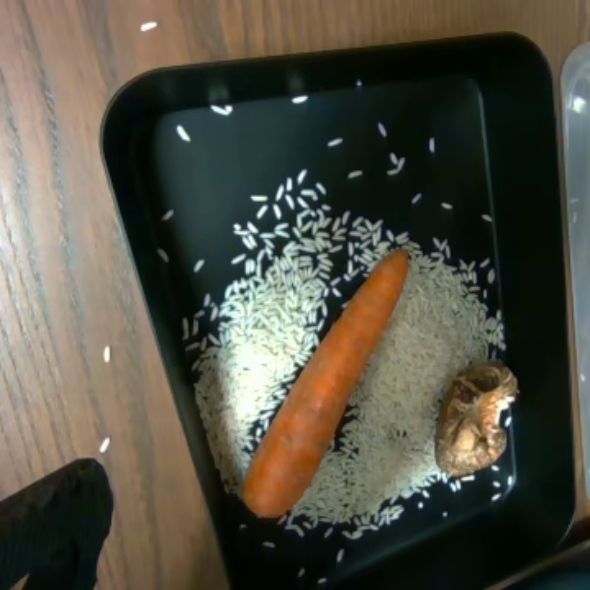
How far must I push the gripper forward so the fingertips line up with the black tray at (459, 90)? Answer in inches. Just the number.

8.1

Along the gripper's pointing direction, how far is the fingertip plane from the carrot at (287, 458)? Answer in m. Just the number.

0.108

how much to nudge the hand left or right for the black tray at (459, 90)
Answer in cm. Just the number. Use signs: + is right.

4.7

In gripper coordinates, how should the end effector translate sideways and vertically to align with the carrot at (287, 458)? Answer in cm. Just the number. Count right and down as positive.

(-3.3, 9.5)

